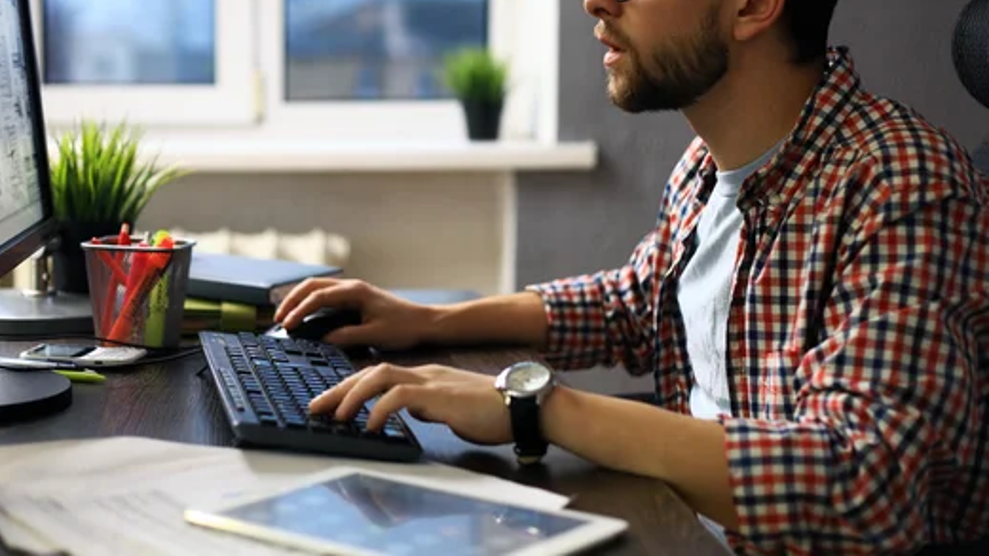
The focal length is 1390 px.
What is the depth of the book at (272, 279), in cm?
156.8
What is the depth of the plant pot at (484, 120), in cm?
268.6
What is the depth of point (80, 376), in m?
1.23
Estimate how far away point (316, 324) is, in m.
1.44
